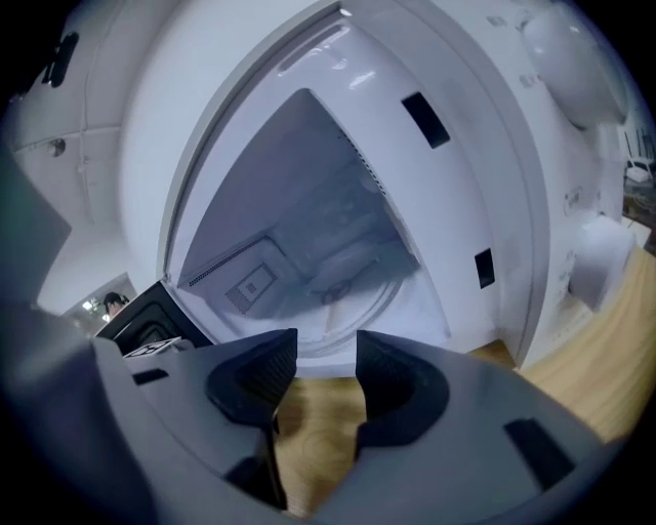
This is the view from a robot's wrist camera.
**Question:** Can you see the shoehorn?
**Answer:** No

